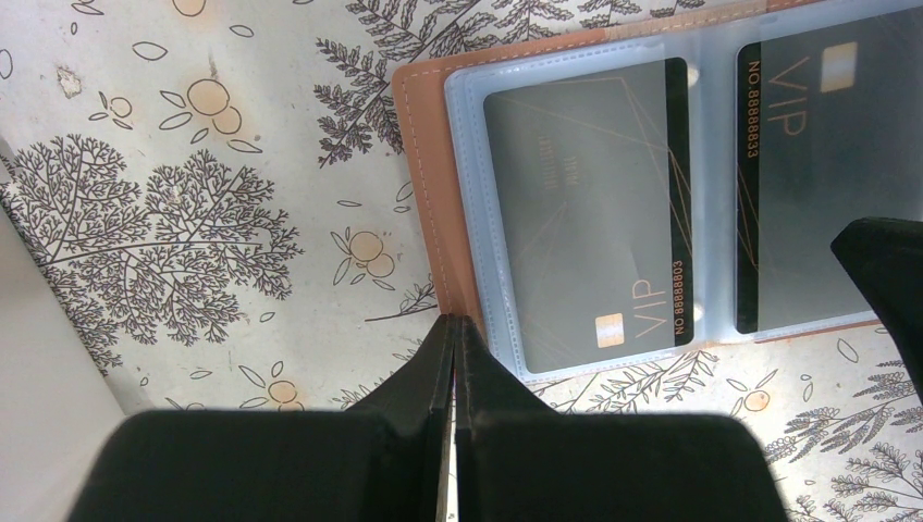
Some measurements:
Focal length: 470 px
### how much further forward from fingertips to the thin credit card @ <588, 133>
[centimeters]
2.6 centimeters

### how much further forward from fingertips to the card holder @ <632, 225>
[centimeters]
1.3 centimeters

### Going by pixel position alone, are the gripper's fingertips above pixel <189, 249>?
no

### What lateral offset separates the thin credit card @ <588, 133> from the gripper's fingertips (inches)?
right by 1.4 inches

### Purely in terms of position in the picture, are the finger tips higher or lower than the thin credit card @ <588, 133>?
lower

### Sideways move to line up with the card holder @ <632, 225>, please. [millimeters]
right by 50 millimeters

